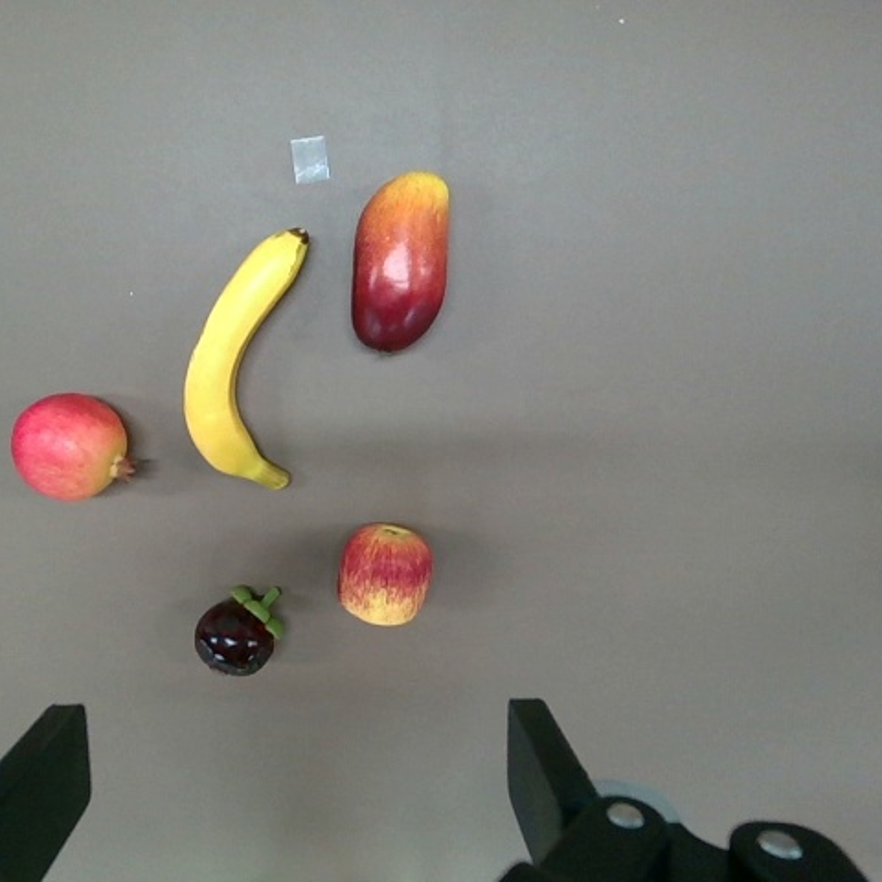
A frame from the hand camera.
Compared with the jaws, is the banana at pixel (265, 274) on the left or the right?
left

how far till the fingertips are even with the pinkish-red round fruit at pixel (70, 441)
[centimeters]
32.6

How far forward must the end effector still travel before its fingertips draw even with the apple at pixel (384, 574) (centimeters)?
33.7

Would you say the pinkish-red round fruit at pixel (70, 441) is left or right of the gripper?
left

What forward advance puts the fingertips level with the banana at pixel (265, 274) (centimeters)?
33.8

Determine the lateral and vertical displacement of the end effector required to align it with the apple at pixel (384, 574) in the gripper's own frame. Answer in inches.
right by 1.4 / down by 2.2

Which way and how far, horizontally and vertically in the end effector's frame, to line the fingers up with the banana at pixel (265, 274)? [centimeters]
left by 4.6 / up by 15.2

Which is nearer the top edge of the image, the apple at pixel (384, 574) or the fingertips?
the apple at pixel (384, 574)

